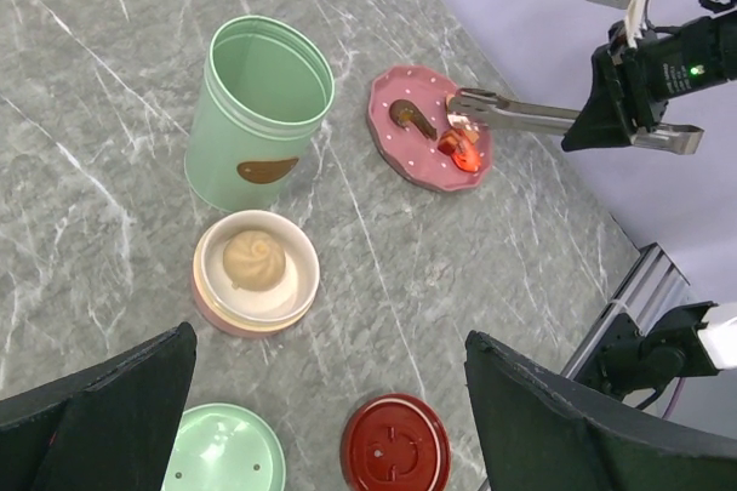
Question: Should the end effector go left or right so it's aligned with the tall green container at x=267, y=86?
Answer: left

Question: Is 90 centimeters more than the distance from the fingertips to the red lid? Reply YES or NO.
Answer: YES

Question: How far forward along the approach axis does the tall green container sit relative to the gripper's fingertips, in cm?
Answer: 34.9 centimeters

